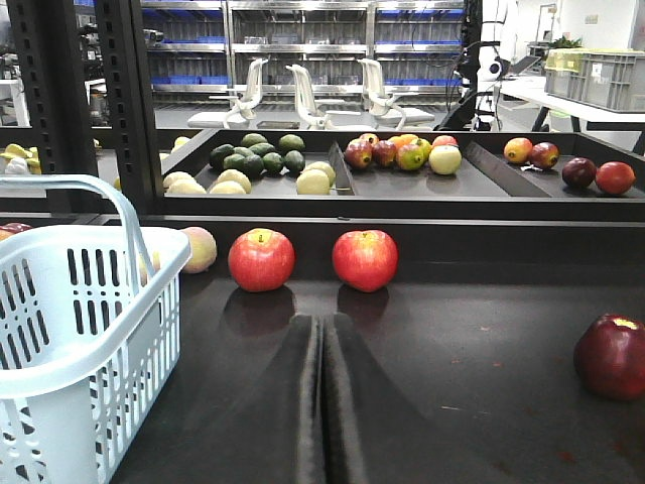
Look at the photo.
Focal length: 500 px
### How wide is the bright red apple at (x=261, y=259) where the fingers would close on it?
9.6 centimetres

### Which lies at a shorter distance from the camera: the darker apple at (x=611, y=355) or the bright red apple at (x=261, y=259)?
the darker apple

